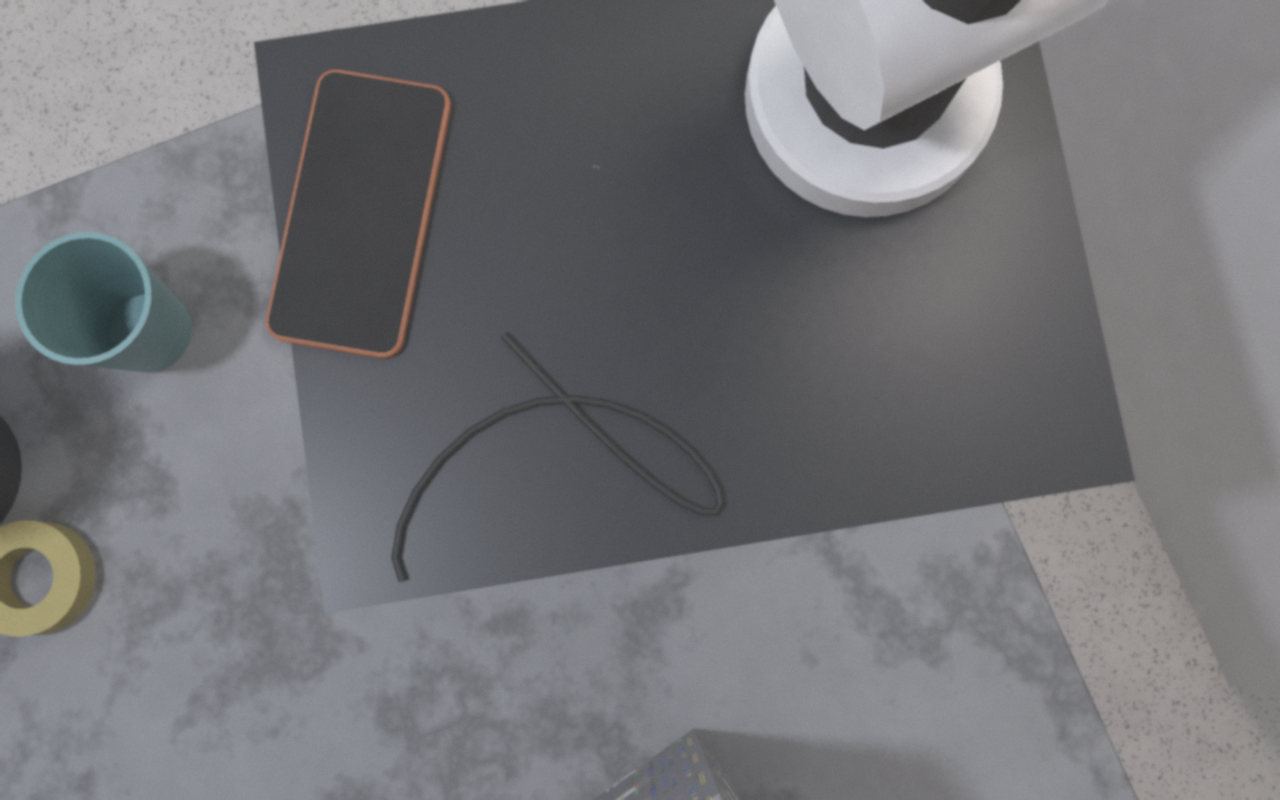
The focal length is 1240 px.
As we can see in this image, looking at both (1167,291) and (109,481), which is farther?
(1167,291)

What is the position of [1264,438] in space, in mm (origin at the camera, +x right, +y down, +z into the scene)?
(534, 33, 1060)

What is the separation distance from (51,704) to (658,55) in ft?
1.593

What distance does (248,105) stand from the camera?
55.54 inches

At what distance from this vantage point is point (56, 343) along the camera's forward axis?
618 millimetres

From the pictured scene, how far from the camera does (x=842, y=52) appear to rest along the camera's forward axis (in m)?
0.537

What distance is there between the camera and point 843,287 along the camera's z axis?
691 mm

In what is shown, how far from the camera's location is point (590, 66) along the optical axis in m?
0.709

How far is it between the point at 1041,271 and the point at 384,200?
1.209ft

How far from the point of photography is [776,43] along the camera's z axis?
0.674 meters

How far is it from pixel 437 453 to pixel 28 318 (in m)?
0.213

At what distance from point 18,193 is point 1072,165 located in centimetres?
113.5

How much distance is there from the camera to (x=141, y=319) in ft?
1.975

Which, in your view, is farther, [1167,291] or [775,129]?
[1167,291]

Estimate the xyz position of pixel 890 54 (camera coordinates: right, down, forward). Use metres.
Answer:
(0.102, -0.141, 0.504)

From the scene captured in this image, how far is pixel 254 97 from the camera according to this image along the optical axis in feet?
4.633

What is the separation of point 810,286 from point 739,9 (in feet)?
0.550

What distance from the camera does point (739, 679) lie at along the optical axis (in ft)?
2.168

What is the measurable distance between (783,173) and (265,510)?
0.338 metres

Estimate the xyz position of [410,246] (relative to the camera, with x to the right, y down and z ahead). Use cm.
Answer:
(-12.7, -8.5, 68.5)
